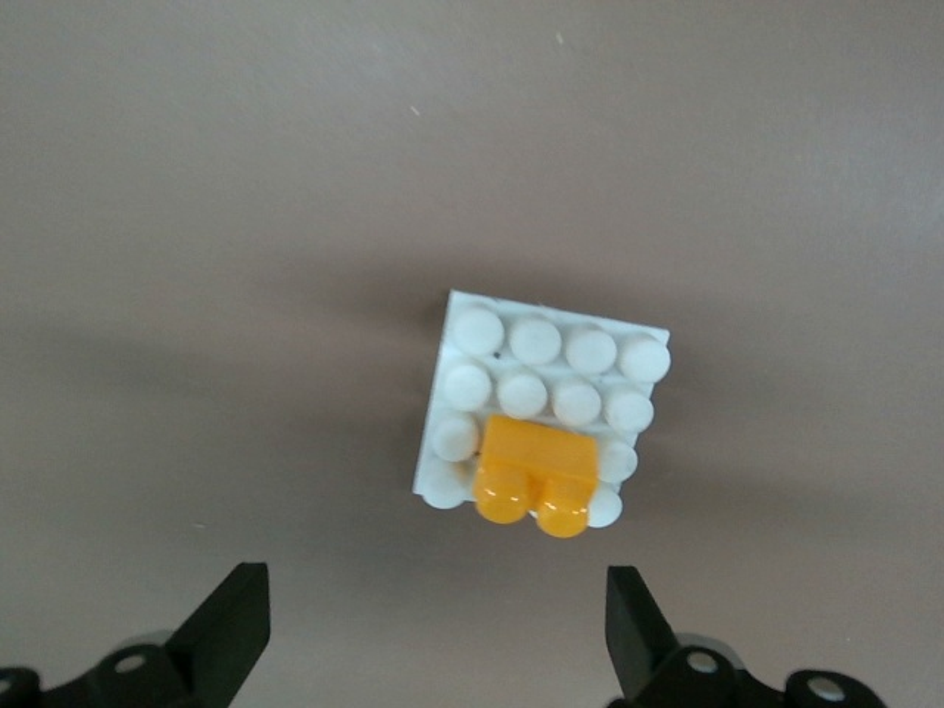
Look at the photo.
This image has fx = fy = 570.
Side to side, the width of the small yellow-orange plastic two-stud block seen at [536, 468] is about 6.0 cm.
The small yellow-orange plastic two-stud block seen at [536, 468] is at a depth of 29.7 cm.
